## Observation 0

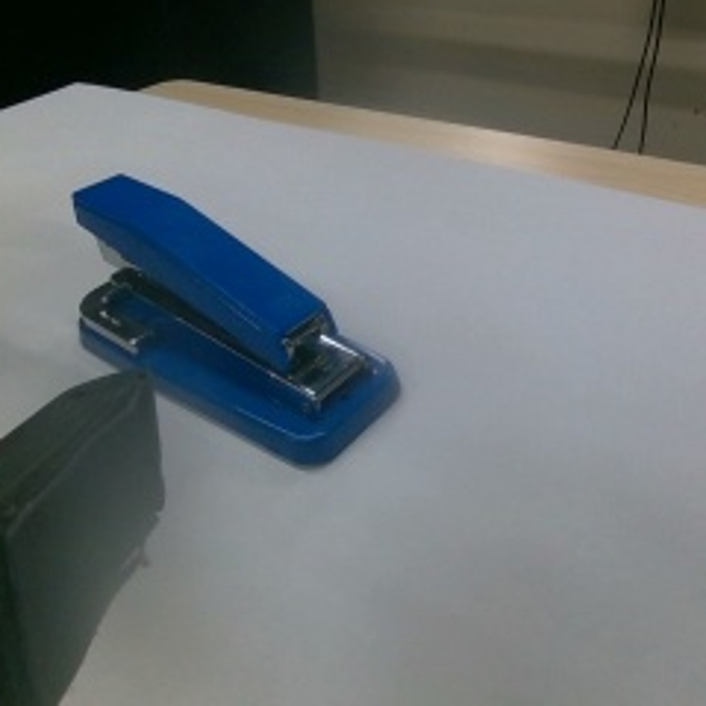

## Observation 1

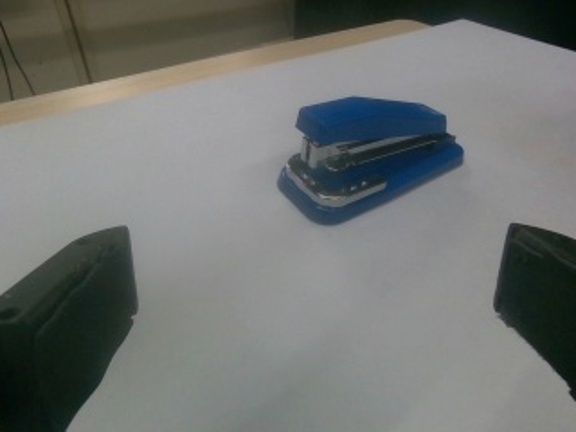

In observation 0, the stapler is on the left.
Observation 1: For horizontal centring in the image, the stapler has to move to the left.
